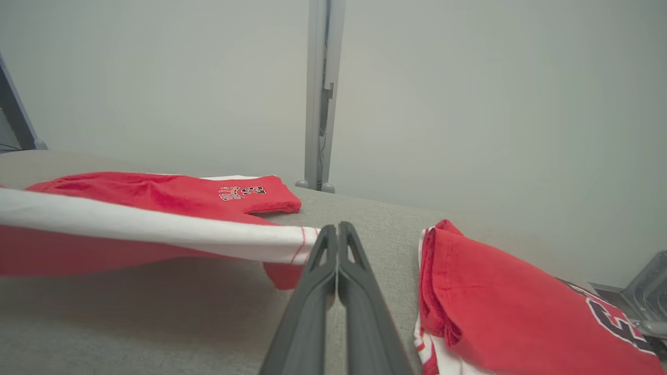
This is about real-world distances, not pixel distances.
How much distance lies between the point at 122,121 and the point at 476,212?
103.6 cm

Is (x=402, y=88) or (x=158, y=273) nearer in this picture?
(x=158, y=273)

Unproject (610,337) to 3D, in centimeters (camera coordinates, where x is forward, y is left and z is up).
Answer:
(19.1, -22.0, -10.2)

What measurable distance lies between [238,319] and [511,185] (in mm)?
676

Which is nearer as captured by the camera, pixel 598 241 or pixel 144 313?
pixel 144 313

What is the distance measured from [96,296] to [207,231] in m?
0.193

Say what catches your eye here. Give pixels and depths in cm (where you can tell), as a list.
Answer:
- garment (229, 195): 35.4 cm
- white band (292, 241)
- grey post (318, 94): 61.9 cm

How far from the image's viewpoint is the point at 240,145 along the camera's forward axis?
0.712 meters

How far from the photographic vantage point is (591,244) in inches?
25.41

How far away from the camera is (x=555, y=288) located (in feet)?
0.734

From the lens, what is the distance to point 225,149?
2.384 feet

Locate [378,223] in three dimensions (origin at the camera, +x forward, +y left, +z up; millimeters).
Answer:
(353, -61, -20)

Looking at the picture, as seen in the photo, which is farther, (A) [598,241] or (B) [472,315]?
(A) [598,241]

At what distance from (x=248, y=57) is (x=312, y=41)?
159mm

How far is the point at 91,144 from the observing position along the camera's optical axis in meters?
0.804

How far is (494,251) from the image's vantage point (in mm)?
250

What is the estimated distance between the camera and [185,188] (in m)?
0.345

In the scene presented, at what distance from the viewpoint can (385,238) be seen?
32.2 cm
